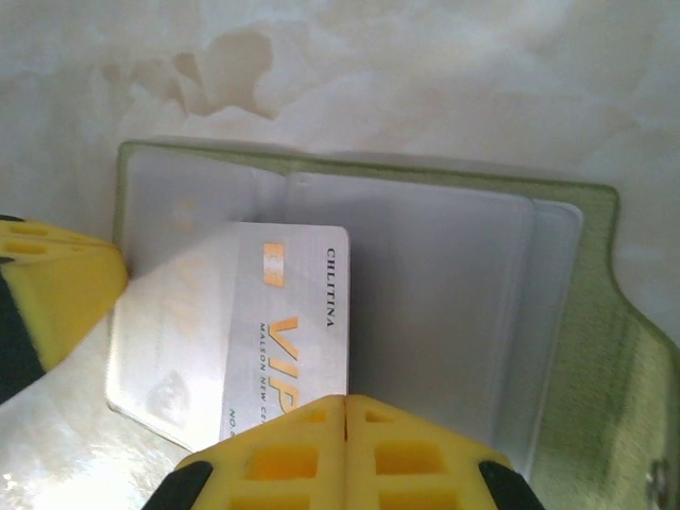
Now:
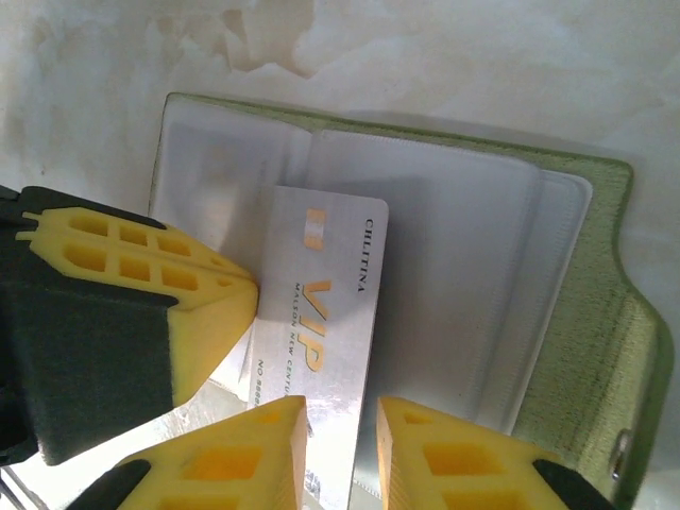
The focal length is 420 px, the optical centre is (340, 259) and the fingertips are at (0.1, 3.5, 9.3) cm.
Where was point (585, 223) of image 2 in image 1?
[580, 248]
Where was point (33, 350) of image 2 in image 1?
out of view
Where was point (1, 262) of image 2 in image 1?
out of view
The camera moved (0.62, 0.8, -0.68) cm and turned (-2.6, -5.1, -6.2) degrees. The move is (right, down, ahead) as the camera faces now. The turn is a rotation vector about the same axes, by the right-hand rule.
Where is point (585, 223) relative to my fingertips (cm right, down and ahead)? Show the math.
Match in image 1: (580, 248)
Lens distortion: small
With the camera's turn undone = (580, 248) rotated by (2.6, 5.1, 6.2) degrees = (633, 257)
Shift in x = 633 - 585 = 48 px
Pixels from centre = 633 - 340 = 293 px
Depth = (focal length × move right - pixels from centre × move ahead) / shift = (420 × 0.62 - 293 × (-0.68)) / 48 = (260.4 - (-199.24)) / 48 = 459.64 / 48 = 9.6 cm
Right of the camera = (x - centre x) × depth / focal length = (585 - 340) × 9.6 / 420 = 5.6 cm
Down from the camera = (y - centre y) × depth / focal length = (223 - 259) × 9.6 / 420 = -0.8 cm
From the fingertips = (right, down, depth) - fingertips = (5.6, -0.8, 9.6) - (0.1, 3.5, 9.3) = (5.5, -4.3, 0.3) cm
Between the fingers? no
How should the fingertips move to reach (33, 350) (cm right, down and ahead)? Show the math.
Match in image 1: out of view, so can't triangulate
Estimated depth ≈ 8.9 cm
Right of the camera = (x - centre x) × depth / focal length = (33 - 340) × 8.9 / 420 = -6.5 cm
Down from the camera = (y - centre y) × depth / focal length = (350 - 259) × 8.9 / 420 = 1.9 cm
From the fingertips = (right, down, depth) - fingertips = (-6.5, 1.9, 8.9) - (0.1, 3.5, 9.3) = (-6.6, -1.6, -0.4) cm
Between the fingers? no
